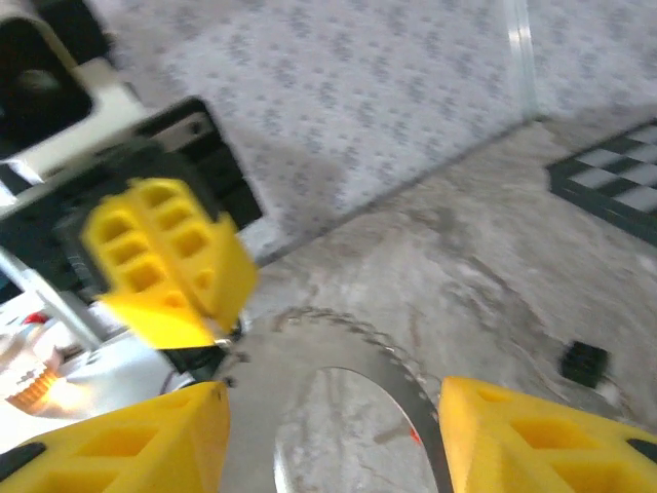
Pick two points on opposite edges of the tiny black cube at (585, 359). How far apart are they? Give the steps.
Physical size ≈ 3.3 cm
Opposite edges: (577, 381), (590, 347)
Size in pixels = √((590 - 577)² + (381 - 347)²) = 36 px
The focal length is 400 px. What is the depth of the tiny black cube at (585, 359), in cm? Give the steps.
Depth = focal length · physical size / size in pixels = 400 · 3.3 / 36 = 36.7 cm
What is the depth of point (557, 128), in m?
0.778
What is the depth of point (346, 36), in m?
0.716
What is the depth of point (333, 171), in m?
0.806
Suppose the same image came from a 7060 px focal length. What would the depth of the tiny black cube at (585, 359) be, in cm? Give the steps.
Depth = focal length · physical size / size in pixels = 7060 · 3.3 / 36 = 647.2 cm
